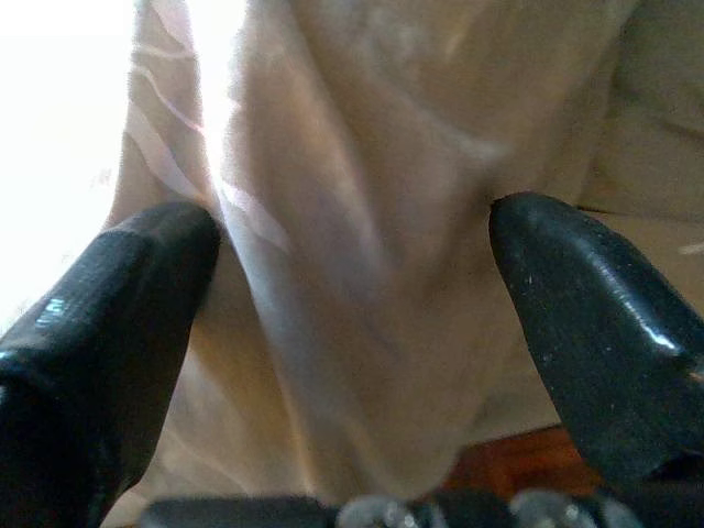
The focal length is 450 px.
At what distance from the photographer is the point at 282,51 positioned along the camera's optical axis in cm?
8.3

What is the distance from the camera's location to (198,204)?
96 millimetres

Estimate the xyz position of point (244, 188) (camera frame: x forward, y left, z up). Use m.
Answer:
(0.086, 0.020, 0.014)

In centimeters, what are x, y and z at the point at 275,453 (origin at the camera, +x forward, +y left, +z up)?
(10.5, 1.8, -4.6)

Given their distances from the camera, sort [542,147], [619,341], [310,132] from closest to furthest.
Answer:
[619,341] < [310,132] < [542,147]

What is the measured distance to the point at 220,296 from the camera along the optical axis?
0.096 metres

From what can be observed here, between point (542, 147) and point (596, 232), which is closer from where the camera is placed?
point (596, 232)

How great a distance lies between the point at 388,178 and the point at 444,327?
0.134 ft

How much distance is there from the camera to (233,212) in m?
0.087

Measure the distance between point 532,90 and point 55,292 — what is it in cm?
10.3

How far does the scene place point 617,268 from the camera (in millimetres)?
64

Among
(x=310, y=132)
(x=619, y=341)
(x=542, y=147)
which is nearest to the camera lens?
(x=619, y=341)

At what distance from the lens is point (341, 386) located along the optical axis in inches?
3.94

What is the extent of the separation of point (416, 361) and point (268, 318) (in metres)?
0.040

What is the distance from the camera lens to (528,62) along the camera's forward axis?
0.329 ft

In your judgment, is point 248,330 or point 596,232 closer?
point 596,232

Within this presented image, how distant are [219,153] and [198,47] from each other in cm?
2.1

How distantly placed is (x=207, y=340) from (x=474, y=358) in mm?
68

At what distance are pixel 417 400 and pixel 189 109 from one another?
8.7 centimetres

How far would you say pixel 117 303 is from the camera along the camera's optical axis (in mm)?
62

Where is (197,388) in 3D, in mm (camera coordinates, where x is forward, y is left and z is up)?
(103, 35, -30)

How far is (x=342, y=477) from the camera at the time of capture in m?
0.106
